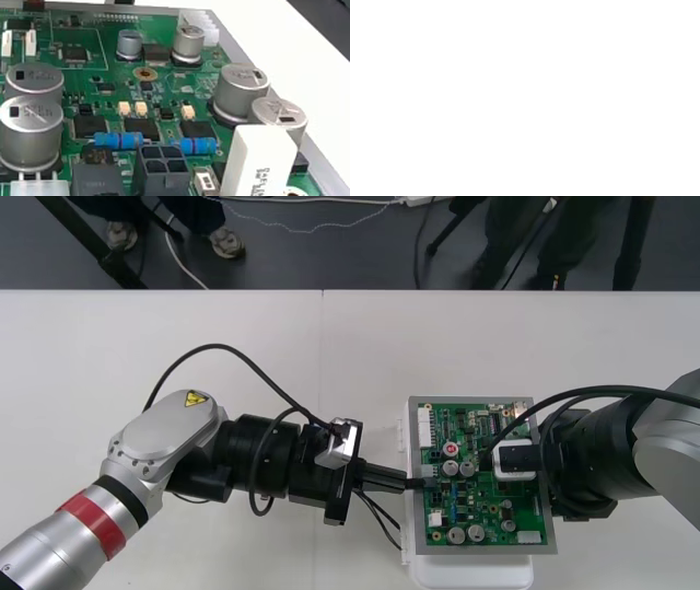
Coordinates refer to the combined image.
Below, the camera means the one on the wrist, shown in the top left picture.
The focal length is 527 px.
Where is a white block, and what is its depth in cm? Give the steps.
Location: (255, 173)
Edge pixels: (226, 167), (287, 182)
Apparent size = √((287 - 226)² + (182 - 167)²) = 63 px
Physical size ≈ 1.6 cm
Distance from the camera = focal length · physical size / apparent size = 527 · 1.6 / 63 = 13.4 cm
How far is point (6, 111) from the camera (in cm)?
14.8
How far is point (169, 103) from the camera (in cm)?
19.2
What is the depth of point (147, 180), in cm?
13.3
